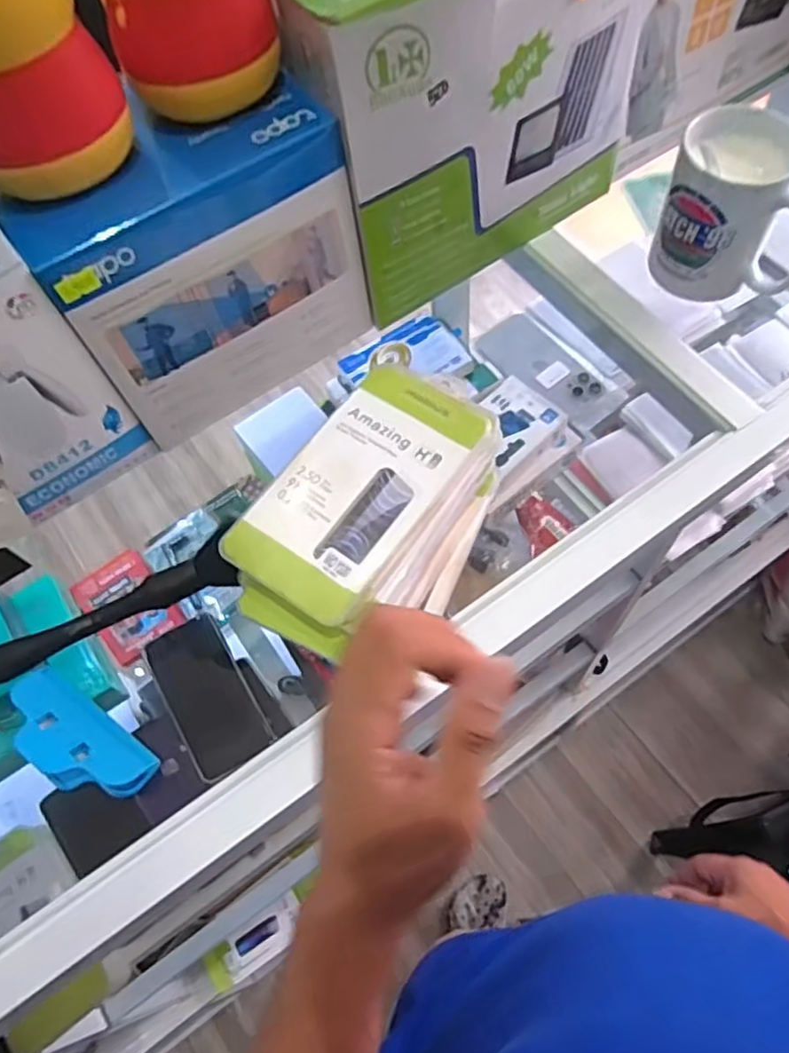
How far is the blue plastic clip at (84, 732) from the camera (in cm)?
39.3
